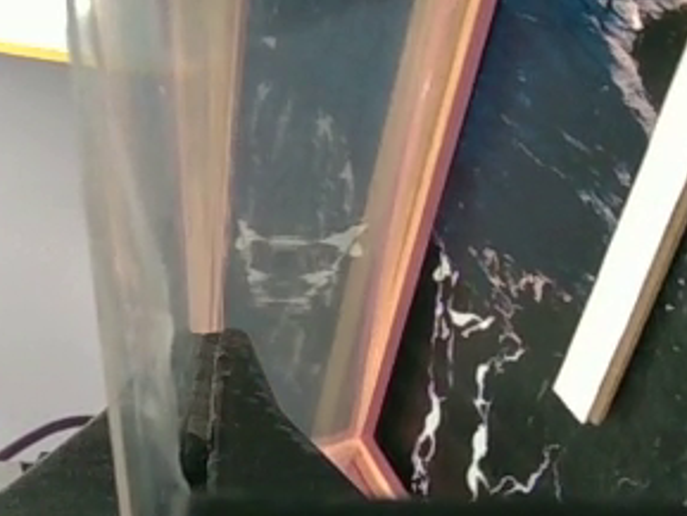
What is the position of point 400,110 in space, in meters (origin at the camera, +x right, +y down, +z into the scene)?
(0.020, -0.054, 0.376)

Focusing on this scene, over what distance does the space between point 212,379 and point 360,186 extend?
0.936 feet

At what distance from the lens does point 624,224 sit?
0.301 m

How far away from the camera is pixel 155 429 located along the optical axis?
0.101 metres

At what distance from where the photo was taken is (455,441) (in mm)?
405

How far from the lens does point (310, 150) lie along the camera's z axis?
391 millimetres

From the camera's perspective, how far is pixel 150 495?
0.084 m

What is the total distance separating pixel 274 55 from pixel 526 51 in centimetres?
8.9

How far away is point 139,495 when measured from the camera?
3.28 inches

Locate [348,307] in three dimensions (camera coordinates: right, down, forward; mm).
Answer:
(1, 21, 433)

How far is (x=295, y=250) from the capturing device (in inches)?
16.48

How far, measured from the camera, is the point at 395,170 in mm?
391

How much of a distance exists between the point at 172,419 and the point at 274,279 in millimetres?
326

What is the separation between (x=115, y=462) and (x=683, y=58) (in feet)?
0.736

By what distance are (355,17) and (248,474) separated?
0.945 ft

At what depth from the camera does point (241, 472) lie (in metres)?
0.090

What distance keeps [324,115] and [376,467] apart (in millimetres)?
167

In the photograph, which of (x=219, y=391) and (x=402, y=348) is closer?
(x=219, y=391)

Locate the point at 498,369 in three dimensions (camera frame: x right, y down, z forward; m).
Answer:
(0.054, 0.040, 0.376)
